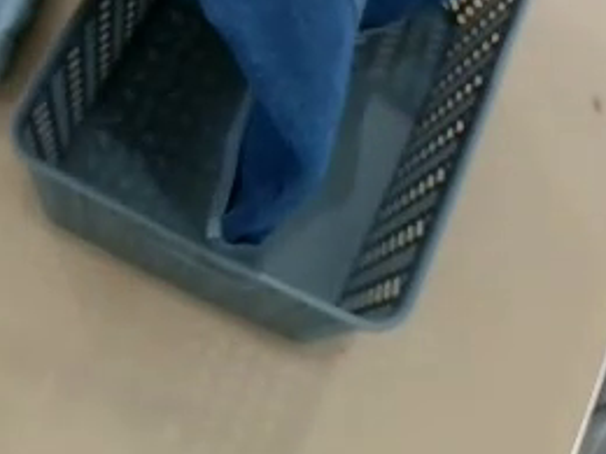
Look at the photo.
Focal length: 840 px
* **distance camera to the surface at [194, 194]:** 53.9 cm
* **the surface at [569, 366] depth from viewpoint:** 57.9 cm
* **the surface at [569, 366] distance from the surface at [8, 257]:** 39.0 cm
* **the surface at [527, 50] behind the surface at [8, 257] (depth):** 14.3 cm
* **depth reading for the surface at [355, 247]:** 55.6 cm
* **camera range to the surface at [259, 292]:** 43.9 cm
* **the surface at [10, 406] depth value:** 47.7 cm
